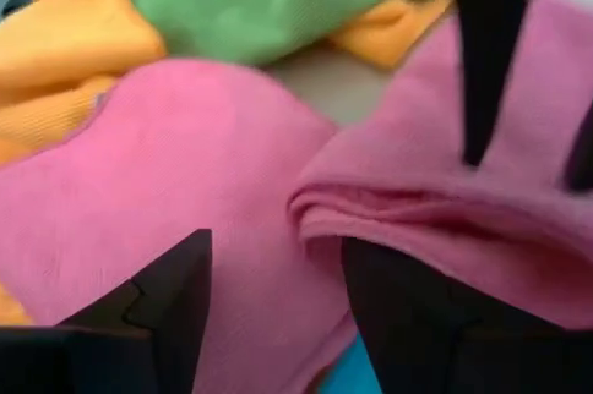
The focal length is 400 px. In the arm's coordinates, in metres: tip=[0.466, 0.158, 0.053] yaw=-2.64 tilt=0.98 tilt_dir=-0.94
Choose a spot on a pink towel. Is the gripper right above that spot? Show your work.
Pink towel: pixel (538, 242)
Going straight down, the gripper lands at: (287, 259)
Offset right in the image ≈ 0.064 m
Offset up in the image ≈ -0.004 m
Image right, in the arm's axes = (cos(yaw), sin(yaw)) = (cos(-2.64), sin(-2.64)) = (-0.877, -0.481)
Image up, in the arm's axes = (-sin(yaw), cos(yaw)) = (0.481, -0.877)
Move = offset right × image right + offset up × image up = 0.064 × (-0.877, -0.481) + (-0.004) × (0.481, -0.877) = (-0.058, -0.027) m
Target = tip + move = (0.466, 0.158) + (-0.058, -0.027) = (0.408, 0.131) m
Length of the move = √((-0.058)² + (-0.027)²) = 0.064 m
Lined up (within 0.02 m)? 0.064 ≥ 0.02, so no
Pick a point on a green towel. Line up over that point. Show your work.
Green towel: pixel (239, 7)
Going straight down, the gripper lands at: (287, 259)
Offset right in the image ≈ -0.019 m
Offset up in the image ≈ 0.157 m
Image right, in the arm's axes = (cos(yaw), sin(yaw)) = (cos(-2.64), sin(-2.64)) = (-0.877, -0.481)
Image up, in the arm's axes = (-sin(yaw), cos(yaw)) = (0.481, -0.877)
Move = offset right × image right + offset up × image up = -0.019 × (-0.877, -0.481) + 0.157 × (0.481, -0.877) = (0.092, -0.129) m
Target = tip + move = (0.466, 0.158) + (0.092, -0.129) = (0.558, 0.029) m
Length of the move = √(0.092² + (-0.129)²) = 0.158 m
Lined up before the move (within 0.02 m)? 0.158 ≥ 0.02, so no
